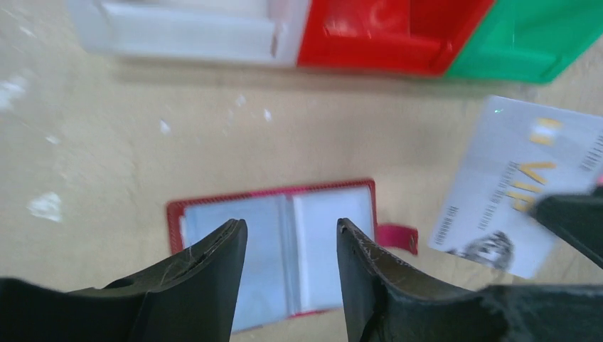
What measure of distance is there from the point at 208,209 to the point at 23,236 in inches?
4.26

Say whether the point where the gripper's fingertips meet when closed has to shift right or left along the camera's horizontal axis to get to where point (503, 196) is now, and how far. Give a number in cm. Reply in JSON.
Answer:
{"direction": "right", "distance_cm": 10.4}

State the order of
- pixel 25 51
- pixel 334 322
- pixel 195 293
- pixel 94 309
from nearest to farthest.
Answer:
pixel 94 309
pixel 195 293
pixel 25 51
pixel 334 322

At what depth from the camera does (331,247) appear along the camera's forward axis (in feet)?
0.793

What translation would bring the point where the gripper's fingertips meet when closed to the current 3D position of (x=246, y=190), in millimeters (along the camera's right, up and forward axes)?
(-36, 13, 76)

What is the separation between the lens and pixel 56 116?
7.27 inches

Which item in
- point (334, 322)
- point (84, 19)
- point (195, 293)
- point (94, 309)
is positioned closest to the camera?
point (94, 309)

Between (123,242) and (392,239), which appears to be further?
(392,239)

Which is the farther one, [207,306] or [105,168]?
[105,168]

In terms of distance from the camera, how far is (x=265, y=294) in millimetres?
228

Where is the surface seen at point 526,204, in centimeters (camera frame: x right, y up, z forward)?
(10.5, -1.5, 14.5)

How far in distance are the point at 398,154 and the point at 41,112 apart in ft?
0.833

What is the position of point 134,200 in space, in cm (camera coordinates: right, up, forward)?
(-11.4, -1.8, 20.2)

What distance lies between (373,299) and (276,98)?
7.16 inches

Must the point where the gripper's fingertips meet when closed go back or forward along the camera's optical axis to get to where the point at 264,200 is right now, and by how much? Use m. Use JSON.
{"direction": "forward", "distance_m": 0.079}

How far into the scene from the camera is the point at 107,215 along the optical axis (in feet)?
0.646

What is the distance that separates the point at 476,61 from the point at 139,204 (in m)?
0.266

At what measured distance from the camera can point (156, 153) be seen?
20.4 cm

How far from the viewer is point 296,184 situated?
237mm

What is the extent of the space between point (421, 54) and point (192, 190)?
0.189 m

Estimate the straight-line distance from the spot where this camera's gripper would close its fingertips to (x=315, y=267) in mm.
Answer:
104

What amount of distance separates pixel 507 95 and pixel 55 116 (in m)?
0.374

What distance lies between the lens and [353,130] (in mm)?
249

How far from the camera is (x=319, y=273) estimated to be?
0.241m

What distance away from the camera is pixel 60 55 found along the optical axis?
0.602ft

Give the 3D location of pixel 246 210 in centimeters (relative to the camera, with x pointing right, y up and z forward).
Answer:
(-4.3, -2.6, 22.2)

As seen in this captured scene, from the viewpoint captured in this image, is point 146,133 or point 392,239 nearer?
point 146,133
